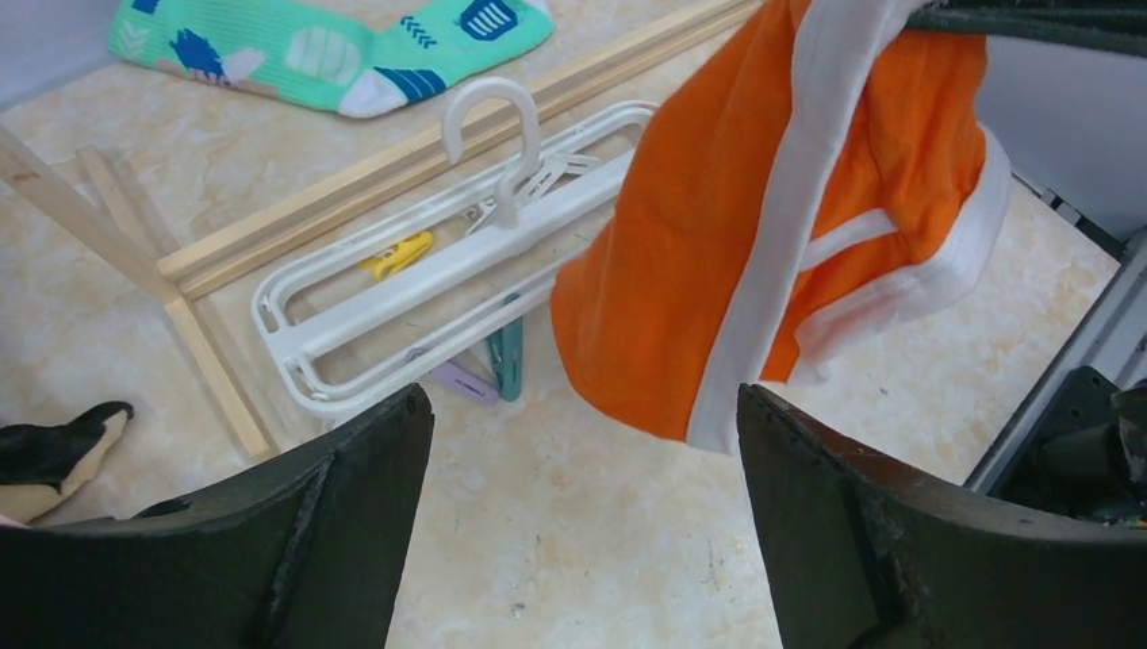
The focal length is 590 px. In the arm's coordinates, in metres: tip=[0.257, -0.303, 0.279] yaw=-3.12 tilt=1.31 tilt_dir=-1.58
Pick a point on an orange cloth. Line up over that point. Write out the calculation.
Orange cloth: at (782, 244)
Where the gripper would land: (544, 523)
Offset right in the picture ≈ 0.045 m
Offset up in the picture ≈ 0.029 m
Picture right, in the arm's axes = (cos(yaw), sin(yaw)) = (cos(-3.12), sin(-3.12)) = (-1.000, -0.022)
Picture up, in the arm's axes = (-sin(yaw), cos(yaw)) = (0.022, -1.000)
Move = offset right × picture right + offset up × picture up = 0.045 × (-1.000, -0.022) + 0.029 × (0.022, -1.000) = (-0.044, -0.030) m
Goal = tip + move = (0.257, -0.303) + (-0.044, -0.030) = (0.213, -0.333) m
Length of the move = √((-0.044)² + (-0.030)²) = 0.053 m
Lined up already (within 0.02 m)? 0.053 ≥ 0.02, so no
